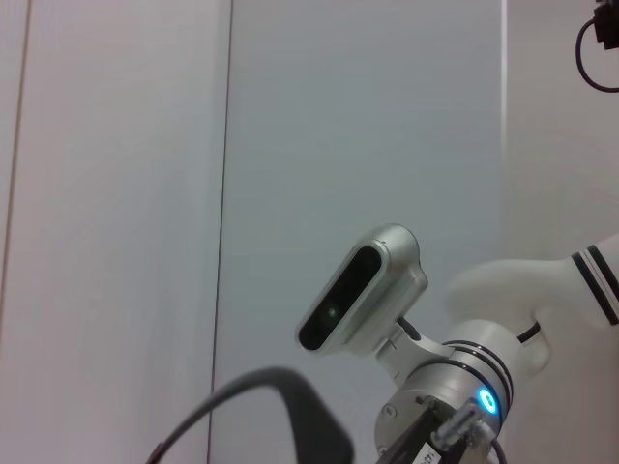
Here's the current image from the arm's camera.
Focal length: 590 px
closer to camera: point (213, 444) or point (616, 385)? Closer: point (213, 444)
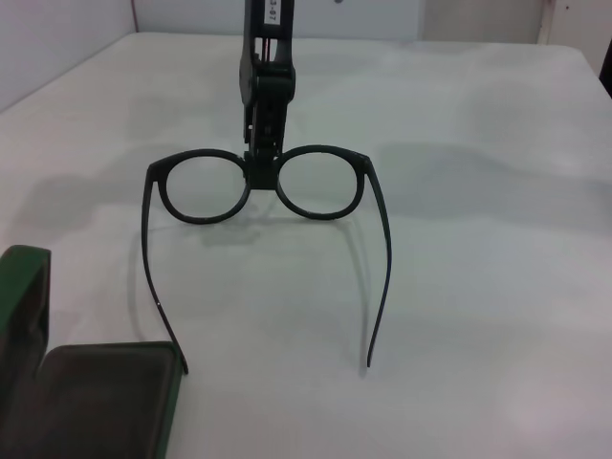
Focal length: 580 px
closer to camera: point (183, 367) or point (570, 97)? Closer: point (183, 367)
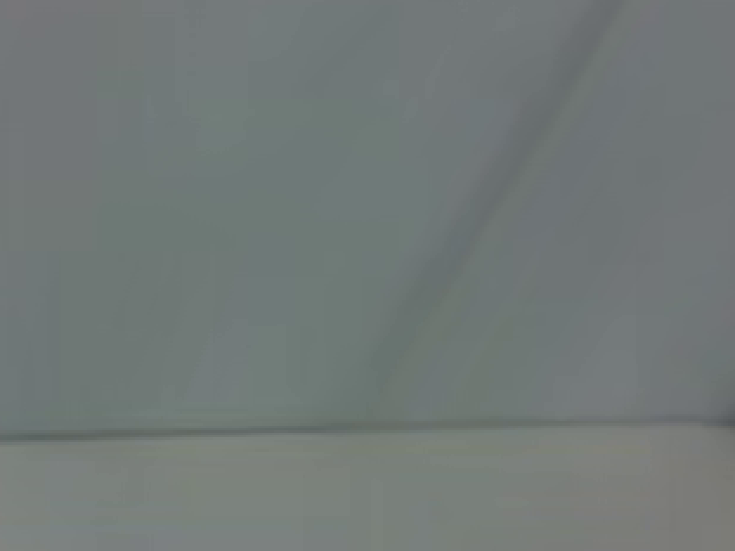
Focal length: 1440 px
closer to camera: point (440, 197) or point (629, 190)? Closer: point (440, 197)
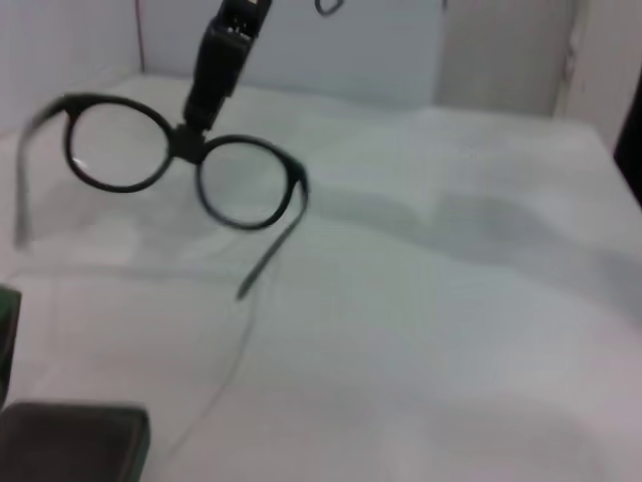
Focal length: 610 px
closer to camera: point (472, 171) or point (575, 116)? Closer: point (472, 171)
